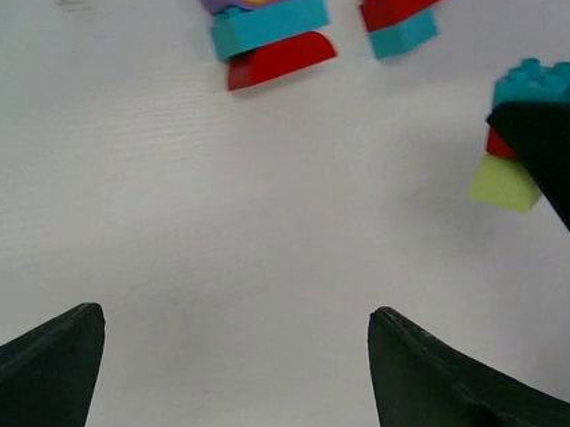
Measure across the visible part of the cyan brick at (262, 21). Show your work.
True size ≈ 6.8 cm
Edge pixels: (213, 39), (323, 1)
Size in pixels = √((323 - 213)² + (39 - 1)²) = 116 px
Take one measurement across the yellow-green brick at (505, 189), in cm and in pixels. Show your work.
True size ≈ 2.3 cm
Edge pixels: (501, 206), (514, 162)
Size in pixels = √((514 - 501)² + (206 - 162)²) = 46 px
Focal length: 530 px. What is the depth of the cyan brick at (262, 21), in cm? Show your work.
Depth = focal length × true size / size in pixels = 530 × 6.8 / 116 = 31.1 cm
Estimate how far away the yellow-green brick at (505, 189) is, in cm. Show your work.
Depth = focal length × true size / size in pixels = 530 × 2.3 / 46 = 26.5 cm
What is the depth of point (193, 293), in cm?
33.4
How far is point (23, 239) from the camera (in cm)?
28.3
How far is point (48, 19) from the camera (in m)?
0.271
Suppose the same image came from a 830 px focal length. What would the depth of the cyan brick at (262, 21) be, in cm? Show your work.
Depth = focal length × true size / size in pixels = 830 × 6.8 / 116 = 48.7 cm
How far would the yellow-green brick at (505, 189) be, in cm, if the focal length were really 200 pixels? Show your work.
Depth = focal length × true size / size in pixels = 200 × 2.3 / 46 = 10.0 cm
